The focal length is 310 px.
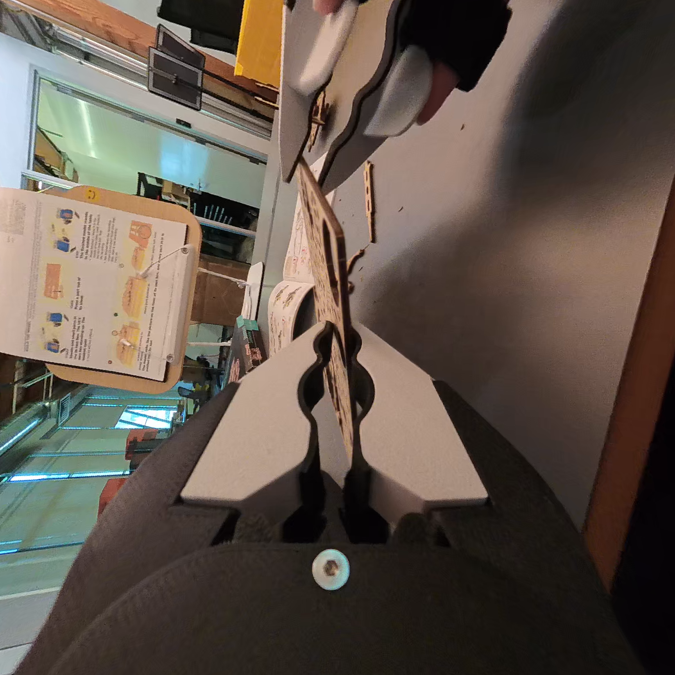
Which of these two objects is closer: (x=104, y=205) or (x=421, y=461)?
(x=421, y=461)

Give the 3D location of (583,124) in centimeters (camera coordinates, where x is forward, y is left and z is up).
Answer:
(12.3, -9.4, 8.0)

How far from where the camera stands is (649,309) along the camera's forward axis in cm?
9.7

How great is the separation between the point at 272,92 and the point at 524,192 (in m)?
3.25

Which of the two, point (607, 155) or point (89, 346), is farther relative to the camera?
point (89, 346)

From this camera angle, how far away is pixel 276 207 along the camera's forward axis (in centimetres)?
60.2

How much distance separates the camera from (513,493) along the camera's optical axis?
0.06 m

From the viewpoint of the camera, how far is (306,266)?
1.268 feet

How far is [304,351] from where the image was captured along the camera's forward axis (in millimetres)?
110

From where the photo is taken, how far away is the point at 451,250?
0.573 feet

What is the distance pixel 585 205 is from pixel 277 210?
0.54m

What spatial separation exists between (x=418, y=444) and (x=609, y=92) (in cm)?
14.4

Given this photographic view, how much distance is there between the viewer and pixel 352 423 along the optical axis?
5.43 inches

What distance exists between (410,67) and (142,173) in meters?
5.54

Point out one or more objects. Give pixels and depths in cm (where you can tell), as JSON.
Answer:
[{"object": "tan laser-cut wooden sheet", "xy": [333, 283]}, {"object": "grey table", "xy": [514, 259], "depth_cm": 13.9}]

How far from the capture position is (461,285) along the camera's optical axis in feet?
0.54

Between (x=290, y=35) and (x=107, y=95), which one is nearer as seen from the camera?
(x=290, y=35)

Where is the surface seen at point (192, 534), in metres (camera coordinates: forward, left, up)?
(0.057, 0.027, -0.037)
